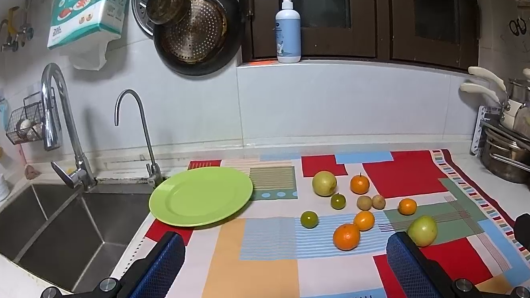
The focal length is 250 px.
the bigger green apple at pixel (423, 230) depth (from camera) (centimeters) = 32.4
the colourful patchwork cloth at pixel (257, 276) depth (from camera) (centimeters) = 31.2
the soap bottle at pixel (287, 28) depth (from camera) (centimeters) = 51.6
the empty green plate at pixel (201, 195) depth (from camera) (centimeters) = 49.1
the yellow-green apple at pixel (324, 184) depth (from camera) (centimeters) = 46.9
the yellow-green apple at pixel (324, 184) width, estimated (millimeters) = 49
